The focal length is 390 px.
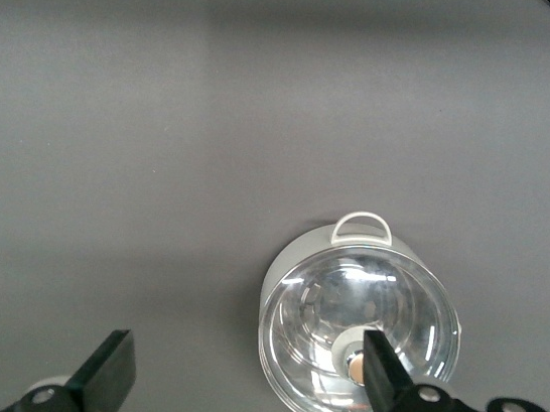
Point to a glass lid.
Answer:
(360, 330)

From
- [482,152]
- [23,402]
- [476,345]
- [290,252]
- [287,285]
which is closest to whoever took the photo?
[23,402]

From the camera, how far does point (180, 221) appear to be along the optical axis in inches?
23.01

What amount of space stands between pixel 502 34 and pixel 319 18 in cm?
25.3

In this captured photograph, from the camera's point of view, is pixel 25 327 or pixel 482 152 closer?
pixel 482 152

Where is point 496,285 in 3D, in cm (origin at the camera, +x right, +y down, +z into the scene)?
(33.4, 12.0, 59.2)

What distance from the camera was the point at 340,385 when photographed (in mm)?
488

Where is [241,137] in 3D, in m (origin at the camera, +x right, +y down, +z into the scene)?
(-0.049, -0.099, 0.565)

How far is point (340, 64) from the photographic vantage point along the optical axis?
54.9 centimetres

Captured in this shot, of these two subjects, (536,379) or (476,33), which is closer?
(476,33)

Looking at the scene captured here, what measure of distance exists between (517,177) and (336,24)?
340 millimetres

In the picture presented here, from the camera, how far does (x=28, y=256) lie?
59.6 cm

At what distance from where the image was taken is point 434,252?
58.6cm

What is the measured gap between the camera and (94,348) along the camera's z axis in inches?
24.28

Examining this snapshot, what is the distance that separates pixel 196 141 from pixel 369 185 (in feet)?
0.852

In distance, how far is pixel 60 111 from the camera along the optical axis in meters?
0.563

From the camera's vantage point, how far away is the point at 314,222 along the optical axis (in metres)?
0.582

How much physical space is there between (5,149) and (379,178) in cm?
55.9
